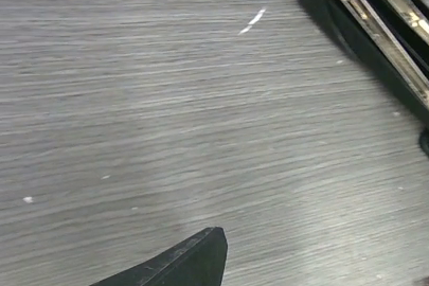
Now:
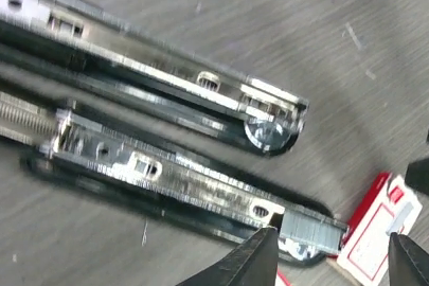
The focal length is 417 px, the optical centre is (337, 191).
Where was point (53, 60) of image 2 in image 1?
out of view
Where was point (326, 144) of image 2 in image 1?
out of view
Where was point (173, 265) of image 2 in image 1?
out of view
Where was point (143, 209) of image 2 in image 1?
out of view
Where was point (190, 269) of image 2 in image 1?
out of view
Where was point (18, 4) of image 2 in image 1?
out of view
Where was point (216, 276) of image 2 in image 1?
on the gripper
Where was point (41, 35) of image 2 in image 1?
out of view
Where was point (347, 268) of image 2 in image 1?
out of view
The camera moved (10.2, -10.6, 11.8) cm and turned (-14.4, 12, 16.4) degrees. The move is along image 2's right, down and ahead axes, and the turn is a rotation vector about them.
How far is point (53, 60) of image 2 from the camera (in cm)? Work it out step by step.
Match in image 1: out of view, so can't triangulate
Depth by eye: about 16.1 cm
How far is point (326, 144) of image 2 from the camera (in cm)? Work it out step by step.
Match in image 1: out of view, so can't triangulate
Depth by eye: about 25.3 cm
